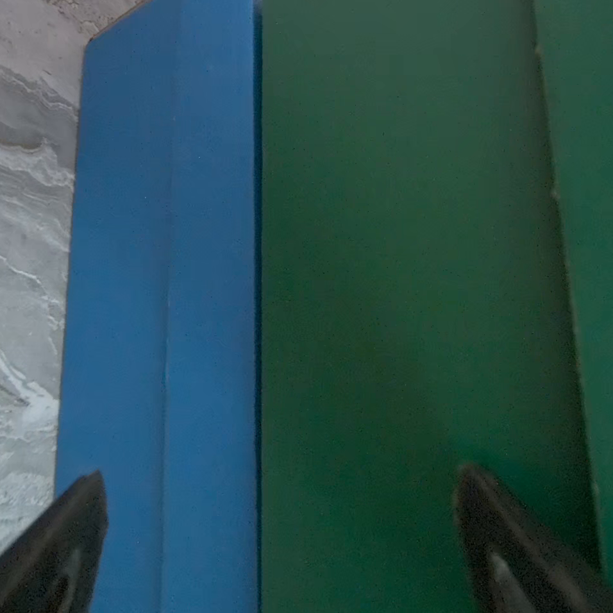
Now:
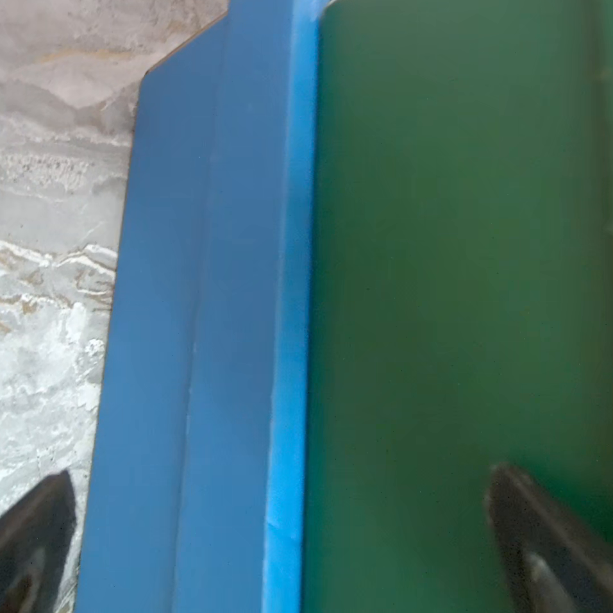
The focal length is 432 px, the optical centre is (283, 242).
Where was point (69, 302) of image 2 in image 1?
out of view
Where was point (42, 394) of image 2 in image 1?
out of view
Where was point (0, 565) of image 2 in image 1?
on the gripper
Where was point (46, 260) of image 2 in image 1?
out of view
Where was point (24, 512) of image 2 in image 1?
on the gripper
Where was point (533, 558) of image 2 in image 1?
on the gripper
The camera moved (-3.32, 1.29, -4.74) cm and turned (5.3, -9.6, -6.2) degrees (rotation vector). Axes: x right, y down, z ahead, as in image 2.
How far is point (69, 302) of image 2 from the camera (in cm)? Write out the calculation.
Match in image 1: out of view, so can't triangulate
Depth by eye: about 20.1 cm
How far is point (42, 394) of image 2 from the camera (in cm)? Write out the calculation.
Match in image 1: out of view, so can't triangulate
Depth by eye: about 18.9 cm
